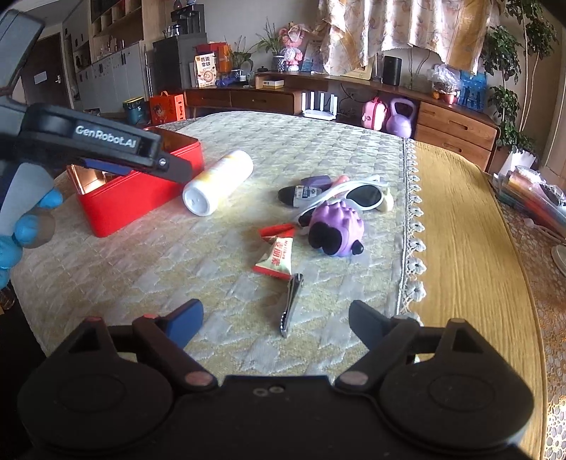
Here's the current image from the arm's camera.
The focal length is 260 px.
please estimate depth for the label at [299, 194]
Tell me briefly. I'd say 12.1 in.
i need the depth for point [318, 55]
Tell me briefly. The depth is 62.2 in.
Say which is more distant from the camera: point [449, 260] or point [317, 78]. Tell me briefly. I'd go with point [317, 78].
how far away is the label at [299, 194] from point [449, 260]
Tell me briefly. Looks like 7.5 in.
